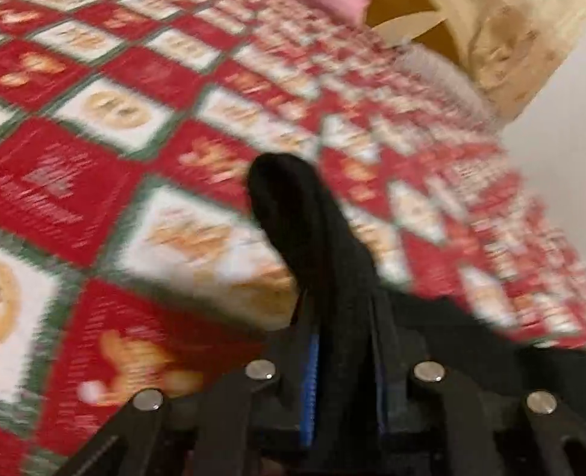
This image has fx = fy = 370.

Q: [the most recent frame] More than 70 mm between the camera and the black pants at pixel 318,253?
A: Yes.
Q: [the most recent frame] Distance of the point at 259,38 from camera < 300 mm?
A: No.
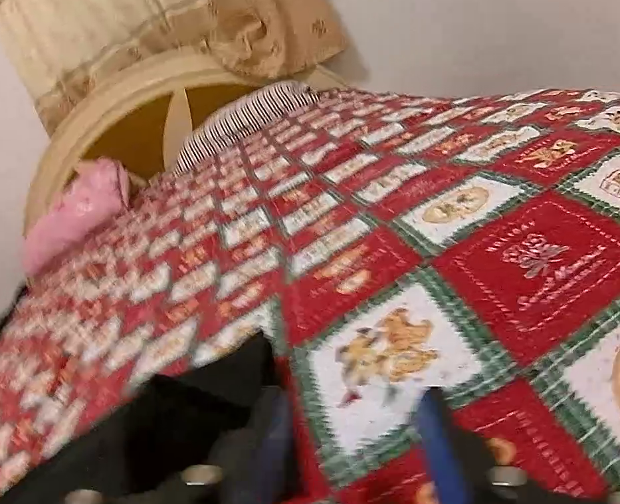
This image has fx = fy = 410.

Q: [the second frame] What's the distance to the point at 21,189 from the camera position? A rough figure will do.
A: 1735 mm.
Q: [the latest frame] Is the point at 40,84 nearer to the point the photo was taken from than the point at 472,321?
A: No.
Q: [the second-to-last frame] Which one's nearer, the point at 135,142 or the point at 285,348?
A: The point at 285,348.
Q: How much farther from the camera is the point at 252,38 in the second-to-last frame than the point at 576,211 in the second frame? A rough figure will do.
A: 358 mm.
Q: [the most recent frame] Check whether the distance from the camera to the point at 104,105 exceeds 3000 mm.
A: No.
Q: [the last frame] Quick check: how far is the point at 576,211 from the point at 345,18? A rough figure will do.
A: 1876 mm.
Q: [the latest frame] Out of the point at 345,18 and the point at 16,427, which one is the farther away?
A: The point at 345,18.
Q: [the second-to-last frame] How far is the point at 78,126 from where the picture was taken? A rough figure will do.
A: 222 mm.
